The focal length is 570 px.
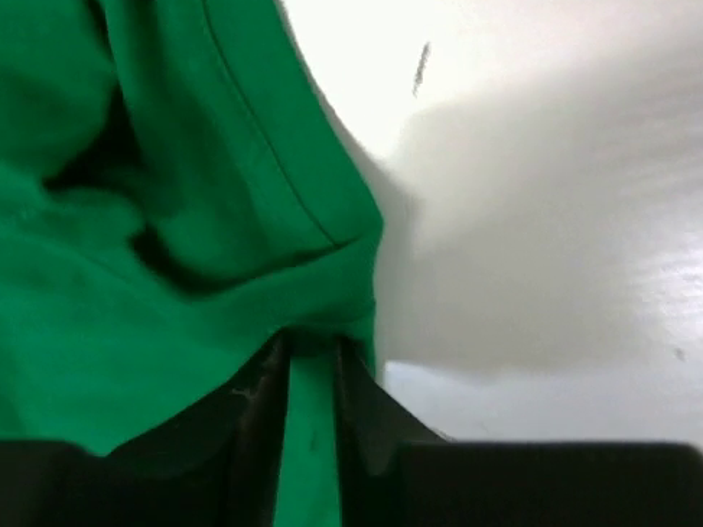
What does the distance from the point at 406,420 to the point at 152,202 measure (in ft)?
0.30

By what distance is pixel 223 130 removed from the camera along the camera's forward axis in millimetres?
135

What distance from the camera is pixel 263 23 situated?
0.12 m

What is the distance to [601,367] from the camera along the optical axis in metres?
0.14

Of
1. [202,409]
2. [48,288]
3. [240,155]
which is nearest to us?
[202,409]

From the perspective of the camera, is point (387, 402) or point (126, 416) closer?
point (387, 402)

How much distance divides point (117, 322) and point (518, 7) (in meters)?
0.13

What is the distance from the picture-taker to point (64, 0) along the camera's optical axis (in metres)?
0.13

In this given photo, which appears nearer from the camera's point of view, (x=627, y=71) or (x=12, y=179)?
(x=627, y=71)

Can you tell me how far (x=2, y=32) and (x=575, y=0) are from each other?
13.0 centimetres

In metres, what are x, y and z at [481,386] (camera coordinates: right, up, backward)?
(0.033, -0.032, -0.147)

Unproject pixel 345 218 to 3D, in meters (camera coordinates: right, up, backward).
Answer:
(-0.001, 0.011, -0.135)

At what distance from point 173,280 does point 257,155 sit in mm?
42

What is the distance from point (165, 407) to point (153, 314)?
3.4 centimetres

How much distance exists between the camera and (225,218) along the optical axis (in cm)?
14.2

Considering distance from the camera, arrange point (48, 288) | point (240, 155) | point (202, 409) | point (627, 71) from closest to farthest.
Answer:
point (202, 409)
point (627, 71)
point (240, 155)
point (48, 288)

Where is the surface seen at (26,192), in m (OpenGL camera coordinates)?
(-0.082, 0.018, -0.139)

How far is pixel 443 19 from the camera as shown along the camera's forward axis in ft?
0.39

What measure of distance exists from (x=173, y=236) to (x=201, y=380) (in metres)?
0.04

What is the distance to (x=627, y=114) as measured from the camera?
117 millimetres

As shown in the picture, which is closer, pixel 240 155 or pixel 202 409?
pixel 202 409

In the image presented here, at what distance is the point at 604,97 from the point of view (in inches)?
4.59

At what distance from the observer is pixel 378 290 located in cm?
14.4
